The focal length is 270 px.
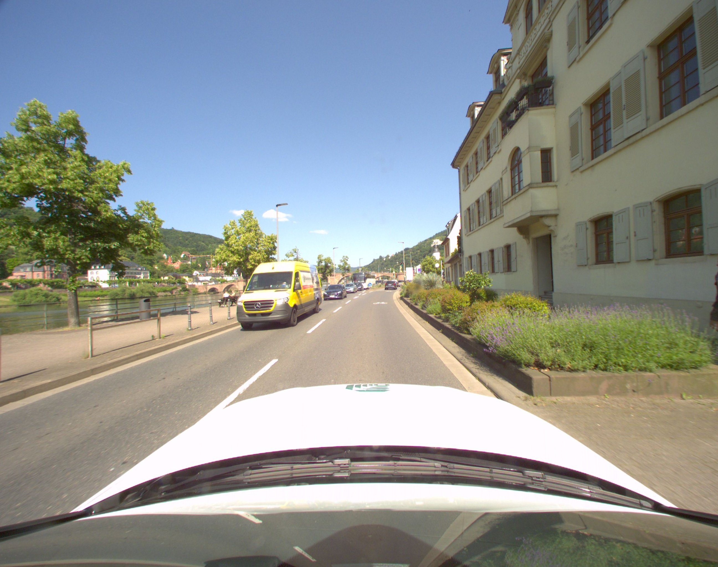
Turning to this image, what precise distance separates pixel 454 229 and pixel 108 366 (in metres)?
36.9

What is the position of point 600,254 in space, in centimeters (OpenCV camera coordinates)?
(774, -89, 878)

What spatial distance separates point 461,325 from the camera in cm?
607

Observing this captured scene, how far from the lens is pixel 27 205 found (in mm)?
10644

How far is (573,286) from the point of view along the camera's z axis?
9620mm

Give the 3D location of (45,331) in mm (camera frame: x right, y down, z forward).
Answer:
(-12456, 1929, 10520)

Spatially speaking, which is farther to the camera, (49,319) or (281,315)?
(49,319)

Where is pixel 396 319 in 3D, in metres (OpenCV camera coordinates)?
(1.28, 1.46, 10.53)

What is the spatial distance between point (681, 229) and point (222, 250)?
2571 cm

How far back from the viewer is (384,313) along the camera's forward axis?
42.3 ft

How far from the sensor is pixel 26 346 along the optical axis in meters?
7.65

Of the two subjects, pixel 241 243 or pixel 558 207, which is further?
pixel 241 243

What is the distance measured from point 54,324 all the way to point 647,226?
20.3 m

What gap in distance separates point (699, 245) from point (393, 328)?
7.13m

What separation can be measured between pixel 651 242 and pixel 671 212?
2.49 feet

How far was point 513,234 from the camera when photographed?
551 inches

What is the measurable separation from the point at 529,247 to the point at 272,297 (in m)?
11.5

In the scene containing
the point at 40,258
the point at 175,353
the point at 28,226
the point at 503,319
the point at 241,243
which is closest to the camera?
the point at 503,319

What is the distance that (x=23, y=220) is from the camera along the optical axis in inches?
394

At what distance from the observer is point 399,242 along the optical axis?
132 feet

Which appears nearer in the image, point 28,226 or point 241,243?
point 28,226

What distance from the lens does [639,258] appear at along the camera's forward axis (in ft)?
23.0

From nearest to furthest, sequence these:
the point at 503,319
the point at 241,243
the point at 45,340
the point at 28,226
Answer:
the point at 503,319
the point at 45,340
the point at 28,226
the point at 241,243
